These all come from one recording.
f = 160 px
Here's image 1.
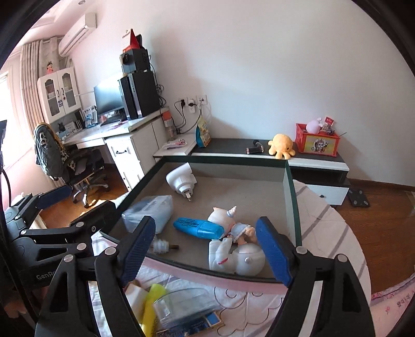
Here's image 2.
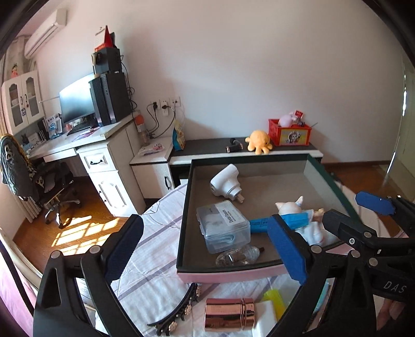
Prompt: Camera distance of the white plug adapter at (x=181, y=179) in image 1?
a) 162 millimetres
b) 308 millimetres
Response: b

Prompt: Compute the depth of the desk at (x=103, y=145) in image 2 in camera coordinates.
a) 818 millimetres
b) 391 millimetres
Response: a

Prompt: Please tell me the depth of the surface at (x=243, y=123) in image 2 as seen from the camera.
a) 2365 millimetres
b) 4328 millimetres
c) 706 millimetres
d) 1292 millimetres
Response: d

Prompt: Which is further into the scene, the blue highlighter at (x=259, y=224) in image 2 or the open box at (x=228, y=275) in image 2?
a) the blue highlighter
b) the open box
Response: a

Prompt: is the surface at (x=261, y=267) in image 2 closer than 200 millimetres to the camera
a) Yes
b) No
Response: a

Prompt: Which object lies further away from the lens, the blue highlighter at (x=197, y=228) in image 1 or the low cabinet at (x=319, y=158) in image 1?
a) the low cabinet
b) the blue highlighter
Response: a

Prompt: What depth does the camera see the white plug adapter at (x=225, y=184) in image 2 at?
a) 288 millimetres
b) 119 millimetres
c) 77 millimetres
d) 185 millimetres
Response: a

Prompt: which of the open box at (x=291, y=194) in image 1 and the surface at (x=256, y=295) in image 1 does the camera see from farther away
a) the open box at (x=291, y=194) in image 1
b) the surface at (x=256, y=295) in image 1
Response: a

